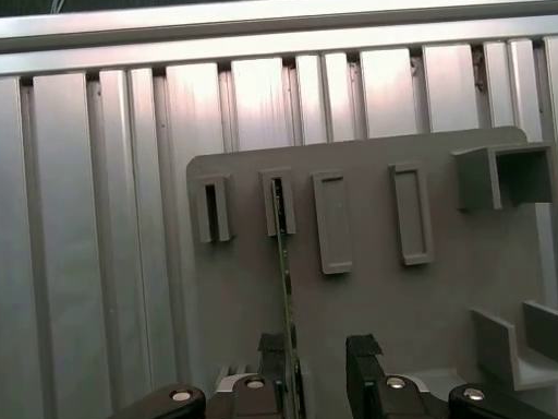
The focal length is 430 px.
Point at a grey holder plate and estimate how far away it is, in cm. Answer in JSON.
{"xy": [391, 263], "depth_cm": 25.6}
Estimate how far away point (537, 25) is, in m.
0.273
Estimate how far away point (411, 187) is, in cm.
24.9
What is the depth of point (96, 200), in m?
0.259
